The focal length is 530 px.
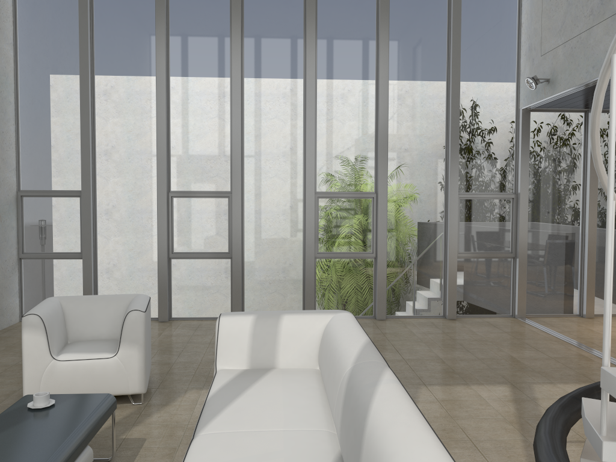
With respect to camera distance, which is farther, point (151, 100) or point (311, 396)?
point (151, 100)

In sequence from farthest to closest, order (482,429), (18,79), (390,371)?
1. (18,79)
2. (482,429)
3. (390,371)

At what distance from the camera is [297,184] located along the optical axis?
6.76 metres

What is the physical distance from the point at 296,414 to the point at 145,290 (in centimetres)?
448

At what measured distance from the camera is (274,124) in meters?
6.71

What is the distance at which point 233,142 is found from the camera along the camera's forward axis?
21.6 ft

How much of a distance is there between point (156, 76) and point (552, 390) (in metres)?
5.50

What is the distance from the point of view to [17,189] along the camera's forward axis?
6539mm

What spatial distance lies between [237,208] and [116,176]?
156 centimetres

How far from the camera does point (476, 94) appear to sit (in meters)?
6.84

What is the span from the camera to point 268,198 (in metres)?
6.75

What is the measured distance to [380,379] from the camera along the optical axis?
7.39 feet

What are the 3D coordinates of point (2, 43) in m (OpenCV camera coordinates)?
(-3.55, -2.18, 6.18)

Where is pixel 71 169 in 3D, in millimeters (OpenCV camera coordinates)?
(-2927, -763, 6597)

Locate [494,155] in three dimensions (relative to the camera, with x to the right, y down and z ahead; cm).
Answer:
(240, -97, 689)

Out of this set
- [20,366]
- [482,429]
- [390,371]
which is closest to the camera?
[390,371]

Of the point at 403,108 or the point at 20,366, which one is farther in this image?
the point at 403,108

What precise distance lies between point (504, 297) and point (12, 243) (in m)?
6.20

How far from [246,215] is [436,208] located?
8.01ft

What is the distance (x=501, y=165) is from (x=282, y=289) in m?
3.25

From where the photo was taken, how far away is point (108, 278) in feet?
21.9

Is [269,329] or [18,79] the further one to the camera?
[18,79]

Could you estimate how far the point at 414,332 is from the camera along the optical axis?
6.10m
